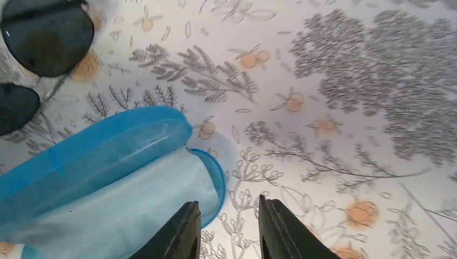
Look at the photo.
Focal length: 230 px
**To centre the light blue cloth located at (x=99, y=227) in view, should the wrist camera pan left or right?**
Left

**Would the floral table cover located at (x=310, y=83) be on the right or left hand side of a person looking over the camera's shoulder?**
Right

